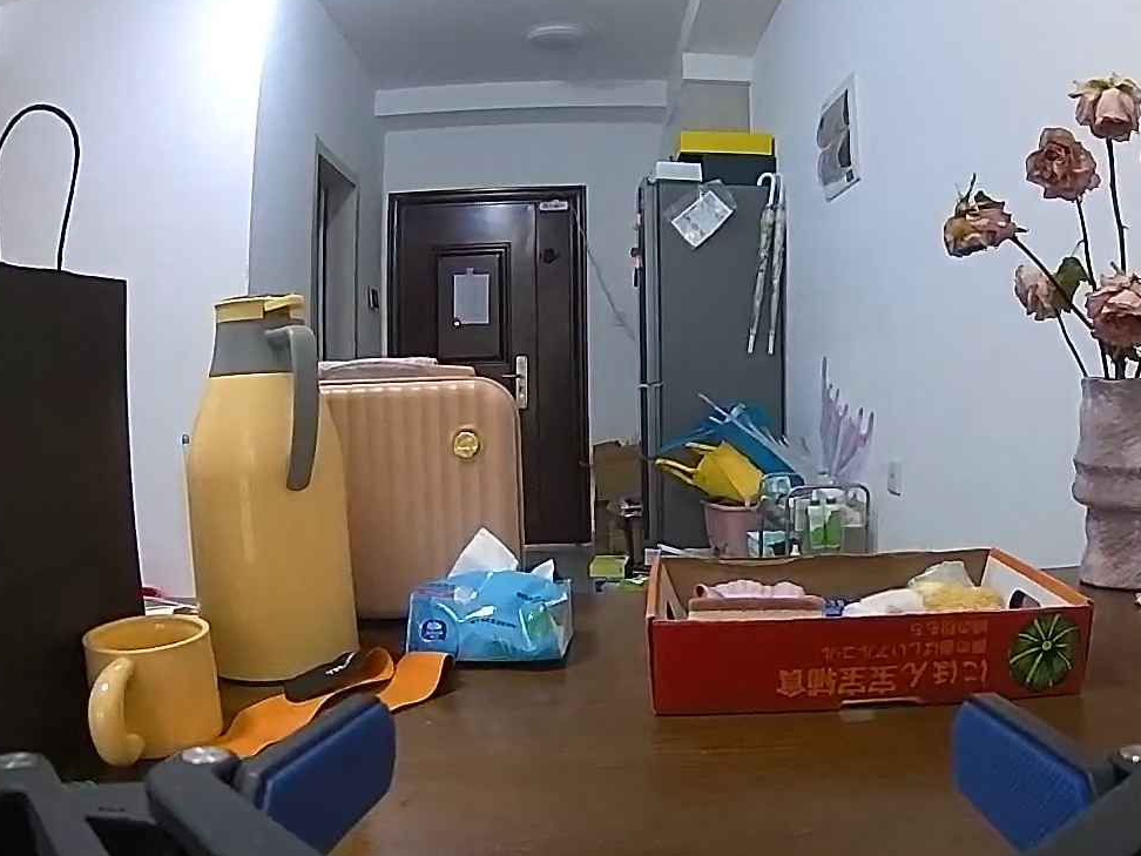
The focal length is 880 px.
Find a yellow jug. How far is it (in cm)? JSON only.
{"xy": [263, 503], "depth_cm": 61.6}
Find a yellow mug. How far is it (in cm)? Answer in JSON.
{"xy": [153, 682], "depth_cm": 46.7}
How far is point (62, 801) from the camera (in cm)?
7.3
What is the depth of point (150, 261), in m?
2.603
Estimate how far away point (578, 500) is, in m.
5.084
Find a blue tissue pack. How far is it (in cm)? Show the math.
Position in the image: (490, 615)
Edge pixels: (426, 583), (570, 624)
Size in pixels = √((570 − 426)² + (624 − 583)²) = 150 px
True size ≈ 12.5 cm
Distance from the camera = focal length × true size ÷ size in pixels = 880 × 12.5 ÷ 150 = 73.3 cm
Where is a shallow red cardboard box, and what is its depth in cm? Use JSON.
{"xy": [868, 660], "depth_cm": 58.1}
